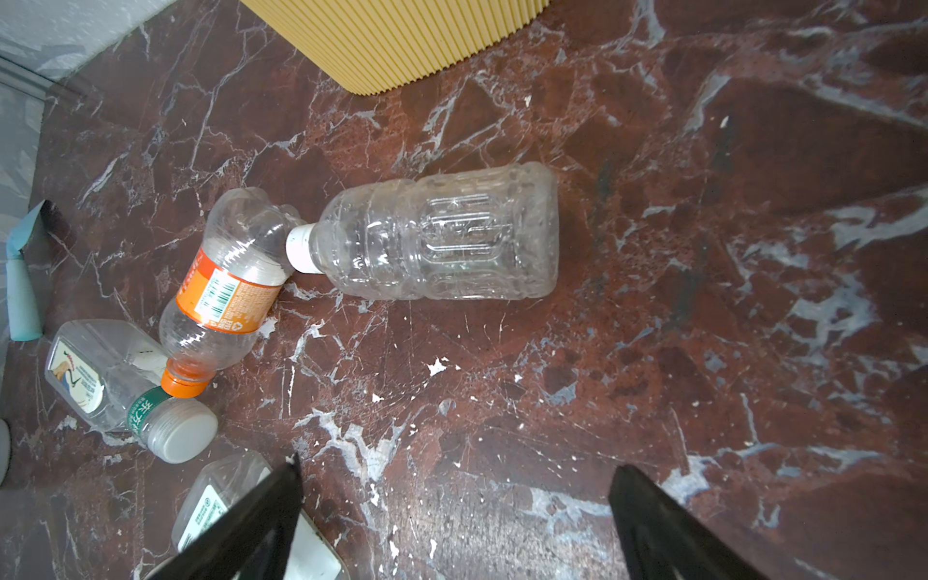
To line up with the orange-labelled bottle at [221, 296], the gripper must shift left.
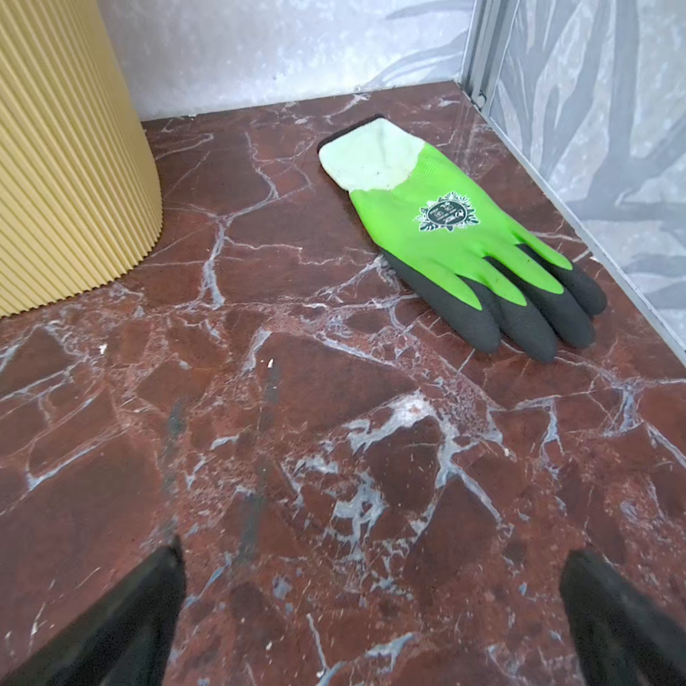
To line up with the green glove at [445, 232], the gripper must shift right.
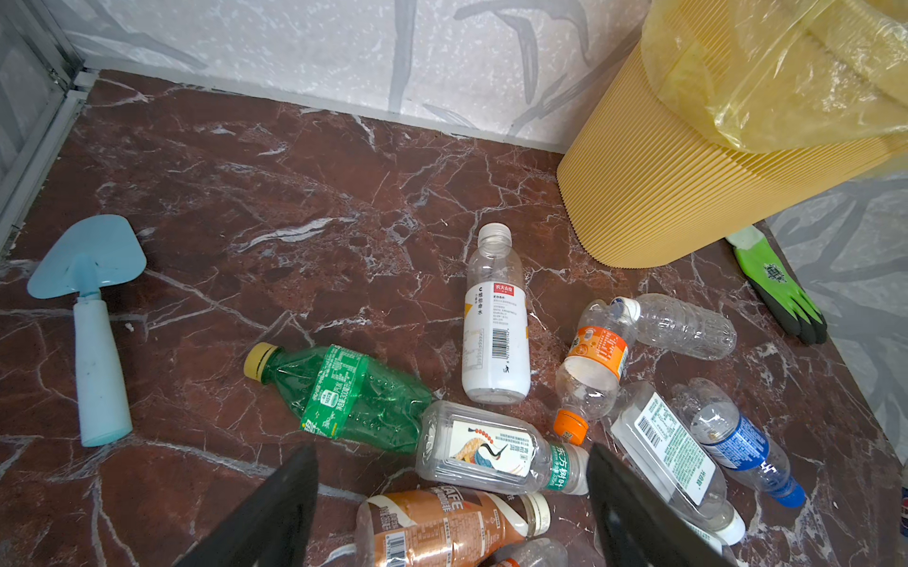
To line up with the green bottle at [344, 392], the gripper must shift left.
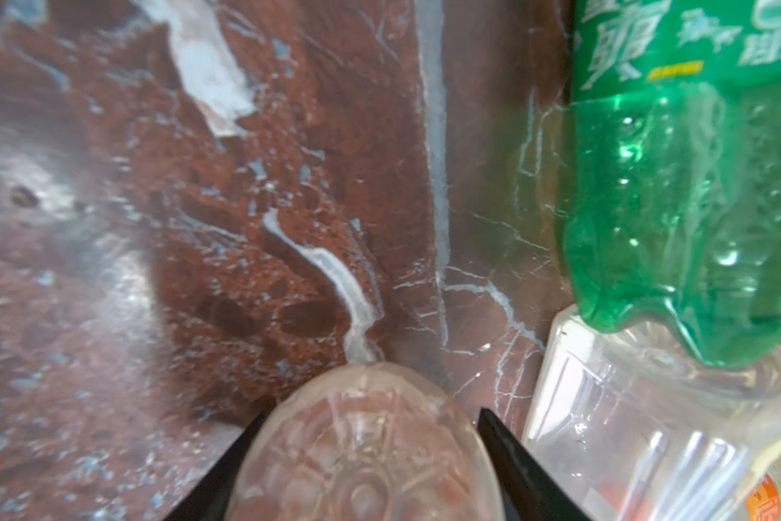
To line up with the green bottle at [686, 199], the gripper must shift right.
